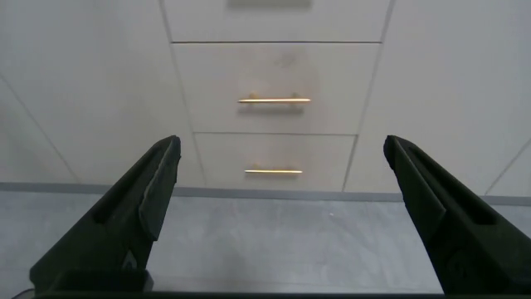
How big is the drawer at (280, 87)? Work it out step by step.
True span ≈ 41.1 cm
Endpoints: (183, 86), (367, 89)
Apparent span = √((367 - 183)² + (89 - 86)²) = 184 px
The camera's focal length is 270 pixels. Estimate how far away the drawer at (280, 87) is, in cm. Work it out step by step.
Depth = focal length × true span / apparent span = 270 × 41.1 / 184 = 60.3 cm
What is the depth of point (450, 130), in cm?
68.0
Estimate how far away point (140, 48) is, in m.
0.547
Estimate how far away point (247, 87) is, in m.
0.606
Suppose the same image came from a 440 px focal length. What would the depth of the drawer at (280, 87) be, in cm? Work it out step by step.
Depth = focal length × true span / apparent span = 440 × 41.1 / 184 = 98.3 cm
